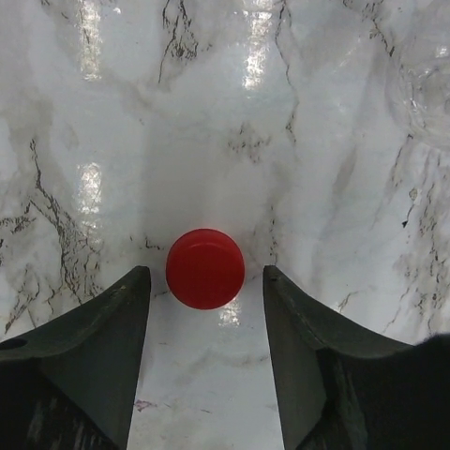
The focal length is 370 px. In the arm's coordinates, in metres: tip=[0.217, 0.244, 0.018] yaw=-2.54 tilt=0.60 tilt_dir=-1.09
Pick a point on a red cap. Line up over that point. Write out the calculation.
Red cap: pixel (205, 268)
Going straight down, the gripper lands at: (204, 275)
Error right in the image ≈ 0.001 m
Error up in the image ≈ 0.004 m
Image right, in the arm's axes = (cos(yaw), sin(yaw)) = (cos(-2.54), sin(-2.54)) = (-0.824, -0.566)
Image up, in the arm's axes = (-sin(yaw), cos(yaw)) = (0.566, -0.824)
Move = error right × image right + error up × image up = 0.001 × (-0.824, -0.566) + 0.004 × (0.566, -0.824) = (0.001, -0.004) m
Target = tip + move = (0.217, 0.244) + (0.001, -0.004) = (0.218, 0.240) m
Distance to move = √(0.001² + (-0.004)²) = 0.004 m
Lined up before moving (within 0.02 m)? 0.004 < 0.02, so yes
